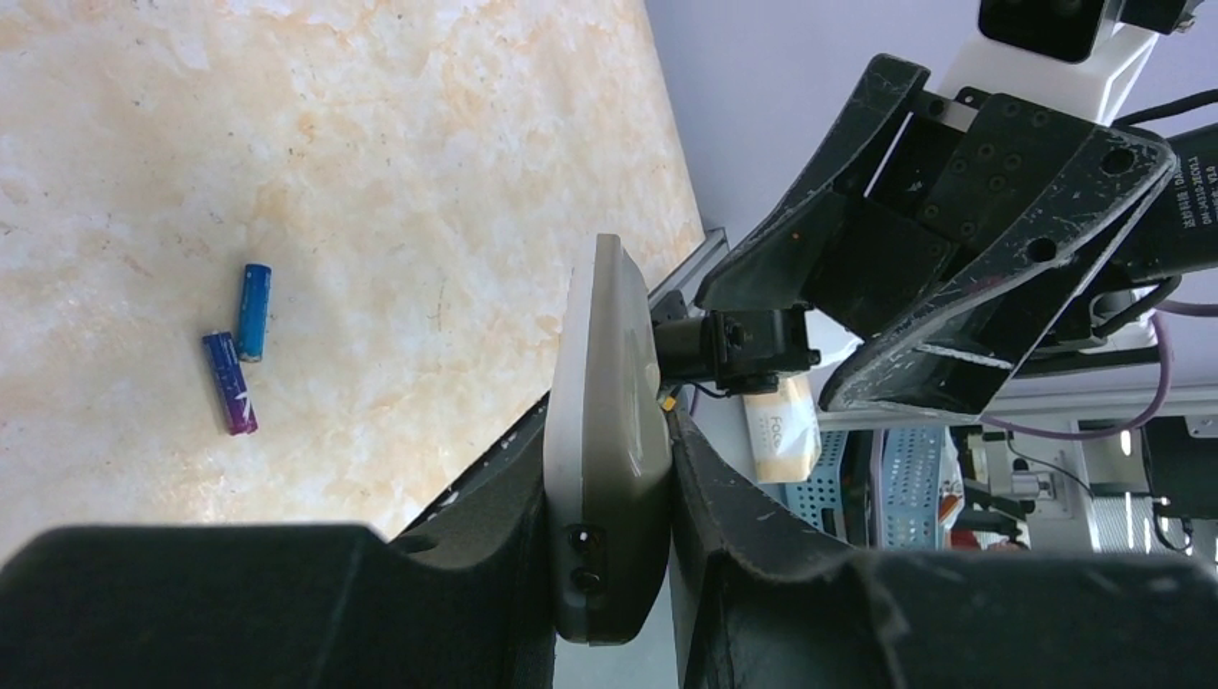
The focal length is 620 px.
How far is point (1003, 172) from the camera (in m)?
0.22
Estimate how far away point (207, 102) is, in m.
0.27
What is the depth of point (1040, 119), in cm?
20.7
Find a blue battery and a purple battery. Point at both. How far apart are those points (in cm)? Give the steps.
Blue battery: pixel (256, 287), depth ≈ 26.8 cm
Purple battery: pixel (217, 343), depth ≈ 25.2 cm
Gap across the image ≈ 2.5 cm
Depth gap = 26.8 − 25.2 = 1.6 cm
Total distance = √(gap across the image² + depth gap²) = √(2.5² + 1.6²) = 3.0 cm
